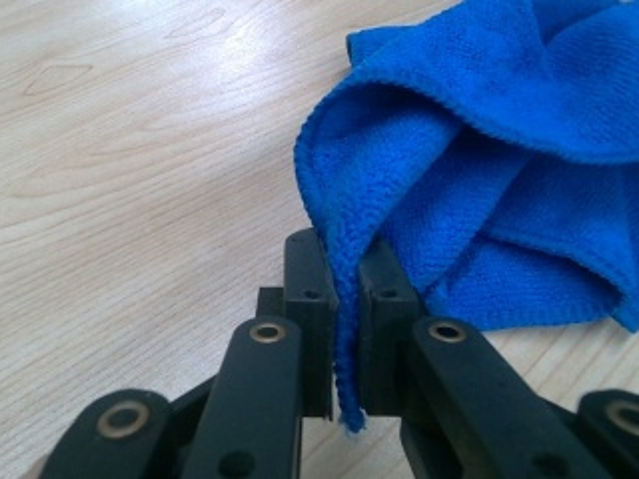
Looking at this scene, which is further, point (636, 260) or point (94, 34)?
point (94, 34)

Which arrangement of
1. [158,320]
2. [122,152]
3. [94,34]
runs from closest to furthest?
[158,320] → [122,152] → [94,34]

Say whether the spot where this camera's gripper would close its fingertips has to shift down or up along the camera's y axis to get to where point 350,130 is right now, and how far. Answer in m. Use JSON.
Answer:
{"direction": "up", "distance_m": 0.034}

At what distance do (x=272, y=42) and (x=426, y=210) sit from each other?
0.137 metres

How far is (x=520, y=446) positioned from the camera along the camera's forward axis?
1.95 inches

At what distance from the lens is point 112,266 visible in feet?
0.450

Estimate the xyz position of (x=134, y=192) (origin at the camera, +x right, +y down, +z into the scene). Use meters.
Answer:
(-0.068, -0.017, 0.153)

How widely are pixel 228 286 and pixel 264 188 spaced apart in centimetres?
4.2

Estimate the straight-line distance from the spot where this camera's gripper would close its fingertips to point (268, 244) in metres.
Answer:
0.040

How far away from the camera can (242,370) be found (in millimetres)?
62

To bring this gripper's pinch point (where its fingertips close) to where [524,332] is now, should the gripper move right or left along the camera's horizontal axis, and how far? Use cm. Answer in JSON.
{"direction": "right", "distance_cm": 5.5}

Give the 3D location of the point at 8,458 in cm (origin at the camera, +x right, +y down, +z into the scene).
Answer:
(-8.1, 5.7, 10.6)

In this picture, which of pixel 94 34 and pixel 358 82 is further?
pixel 94 34

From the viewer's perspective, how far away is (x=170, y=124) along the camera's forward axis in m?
0.173

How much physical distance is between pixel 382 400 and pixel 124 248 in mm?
102

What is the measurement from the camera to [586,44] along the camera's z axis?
12.8 centimetres

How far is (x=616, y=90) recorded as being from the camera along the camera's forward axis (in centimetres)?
11.0

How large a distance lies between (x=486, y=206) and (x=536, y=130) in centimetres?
2.1

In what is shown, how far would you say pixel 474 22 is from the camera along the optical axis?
4.28 inches

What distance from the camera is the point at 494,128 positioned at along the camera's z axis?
0.096 metres

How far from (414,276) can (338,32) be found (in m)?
0.156

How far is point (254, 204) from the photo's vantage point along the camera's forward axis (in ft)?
0.510

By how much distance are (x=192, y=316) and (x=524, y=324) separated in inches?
3.73

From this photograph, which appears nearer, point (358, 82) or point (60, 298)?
point (358, 82)

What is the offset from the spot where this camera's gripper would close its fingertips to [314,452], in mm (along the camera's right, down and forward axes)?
(-3, 50, 2)

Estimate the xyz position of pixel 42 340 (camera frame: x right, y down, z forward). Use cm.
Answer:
(-8.2, 3.0, 12.2)

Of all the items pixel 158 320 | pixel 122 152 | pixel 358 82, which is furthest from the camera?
pixel 122 152
